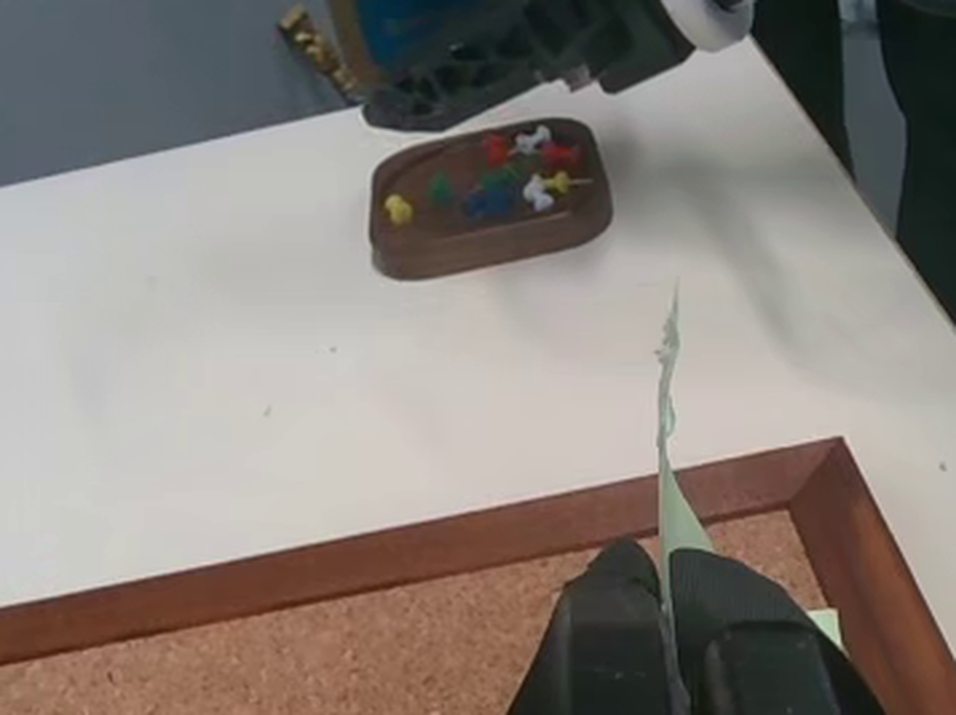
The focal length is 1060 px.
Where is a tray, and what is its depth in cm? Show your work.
Position in the image: (488, 210)
Endpoints: (366, 222), (605, 174)
Apparent span = sqrt((605 - 366)**2 + (222 - 174)**2) = 244 px
True span ~ 8.9 cm
Depth = focal length * true span / apparent span = 1060 * 8.9 / 244 = 38.7 cm
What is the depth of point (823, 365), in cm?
29.3
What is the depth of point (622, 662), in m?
0.07
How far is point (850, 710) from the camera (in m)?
0.07
